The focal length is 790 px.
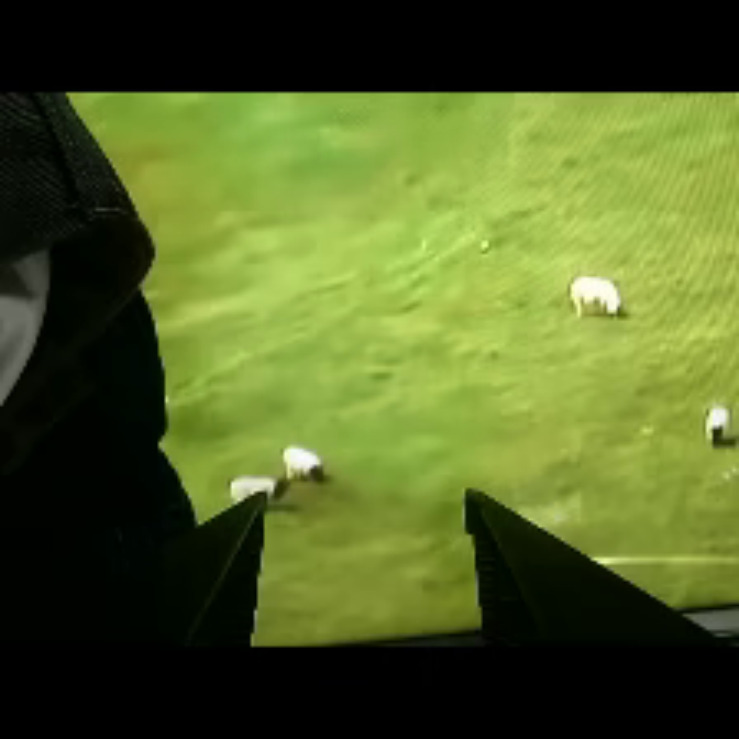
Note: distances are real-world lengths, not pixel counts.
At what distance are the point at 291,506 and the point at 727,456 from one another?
16.7 centimetres

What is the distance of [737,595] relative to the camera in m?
0.305

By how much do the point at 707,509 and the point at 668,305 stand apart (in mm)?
80

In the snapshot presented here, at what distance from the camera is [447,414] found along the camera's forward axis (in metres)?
0.304

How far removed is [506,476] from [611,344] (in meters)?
0.064

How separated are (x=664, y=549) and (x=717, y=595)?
0.091 ft

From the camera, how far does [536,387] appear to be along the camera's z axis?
0.296 meters

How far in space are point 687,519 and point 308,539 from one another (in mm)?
148

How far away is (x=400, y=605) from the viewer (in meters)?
0.328

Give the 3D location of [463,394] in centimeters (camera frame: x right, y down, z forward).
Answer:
(4.5, 0.4, 30.1)

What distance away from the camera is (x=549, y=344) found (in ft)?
0.959

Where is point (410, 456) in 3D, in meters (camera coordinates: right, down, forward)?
(0.026, 0.029, 0.310)

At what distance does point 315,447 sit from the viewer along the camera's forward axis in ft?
1.035

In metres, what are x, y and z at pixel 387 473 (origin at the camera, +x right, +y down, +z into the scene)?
(0.017, 0.036, 0.313)

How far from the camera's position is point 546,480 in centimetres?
30.4

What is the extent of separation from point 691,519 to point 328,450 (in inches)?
5.55

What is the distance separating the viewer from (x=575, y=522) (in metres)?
0.307

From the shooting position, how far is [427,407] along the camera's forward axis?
30.5 cm
